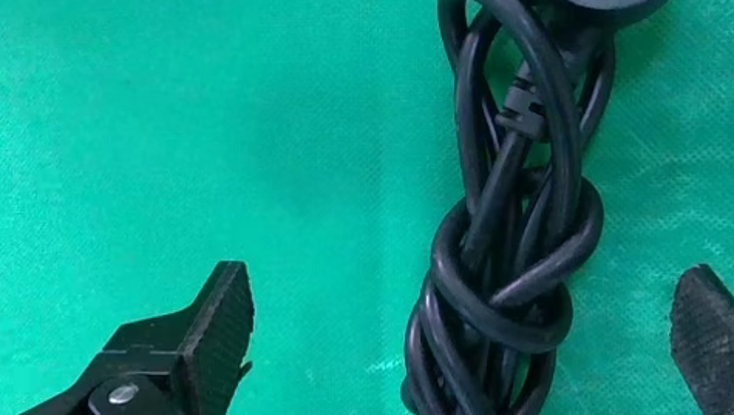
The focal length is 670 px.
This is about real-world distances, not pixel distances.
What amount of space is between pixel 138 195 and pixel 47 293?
5.9cm

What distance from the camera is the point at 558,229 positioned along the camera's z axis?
0.147 metres

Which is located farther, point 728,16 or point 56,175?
point 56,175

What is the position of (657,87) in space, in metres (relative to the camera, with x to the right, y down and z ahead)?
(0.069, -0.029, 0.156)

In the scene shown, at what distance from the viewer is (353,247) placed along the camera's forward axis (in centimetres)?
19.6

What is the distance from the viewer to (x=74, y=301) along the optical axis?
245 millimetres

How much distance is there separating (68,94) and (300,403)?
0.127 meters

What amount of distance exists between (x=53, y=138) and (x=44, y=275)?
0.164 feet

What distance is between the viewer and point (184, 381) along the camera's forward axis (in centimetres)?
12.2

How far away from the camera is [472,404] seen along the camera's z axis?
0.499 ft

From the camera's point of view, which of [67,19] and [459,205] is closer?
[459,205]

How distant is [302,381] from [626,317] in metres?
0.101

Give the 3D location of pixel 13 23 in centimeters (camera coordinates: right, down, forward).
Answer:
(-11.7, -6.1, 23.7)

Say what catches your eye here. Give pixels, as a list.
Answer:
- data cable (507,289)

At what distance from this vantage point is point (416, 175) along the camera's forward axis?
18.5 centimetres

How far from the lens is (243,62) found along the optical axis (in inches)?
7.96

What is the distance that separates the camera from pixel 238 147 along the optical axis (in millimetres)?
207
